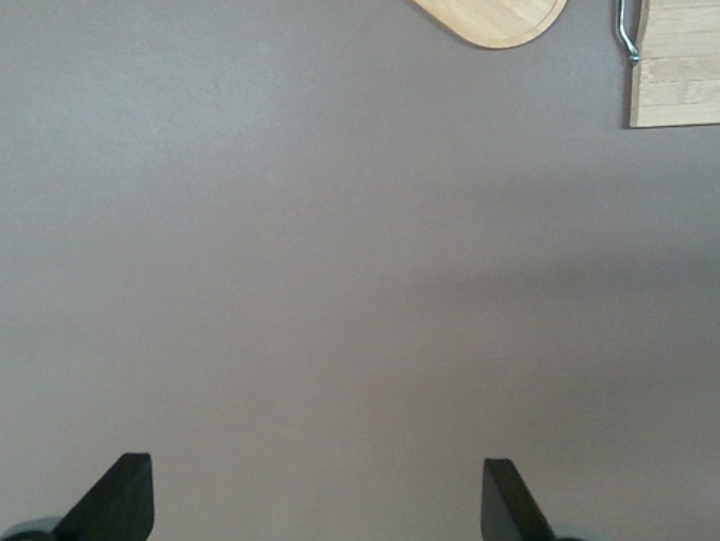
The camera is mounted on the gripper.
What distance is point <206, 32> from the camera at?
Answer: roughly 56.1 centimetres
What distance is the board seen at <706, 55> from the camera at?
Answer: roughly 55.2 centimetres
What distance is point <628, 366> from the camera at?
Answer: roughly 64.1 centimetres
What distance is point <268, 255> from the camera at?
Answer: roughly 61.1 centimetres
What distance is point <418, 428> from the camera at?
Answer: roughly 65.8 centimetres
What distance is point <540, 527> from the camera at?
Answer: roughly 11.5 centimetres
